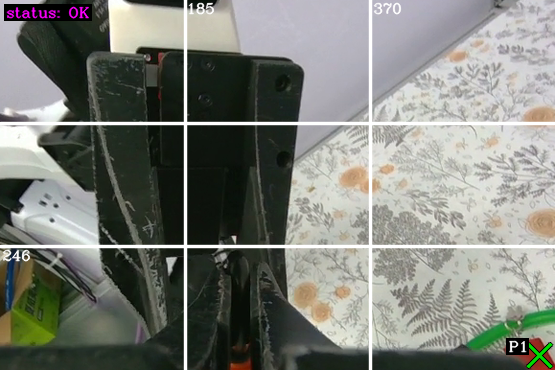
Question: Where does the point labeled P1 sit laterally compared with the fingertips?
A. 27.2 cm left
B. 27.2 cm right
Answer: B.

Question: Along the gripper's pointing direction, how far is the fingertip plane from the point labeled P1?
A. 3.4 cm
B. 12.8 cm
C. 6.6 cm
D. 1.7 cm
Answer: C.

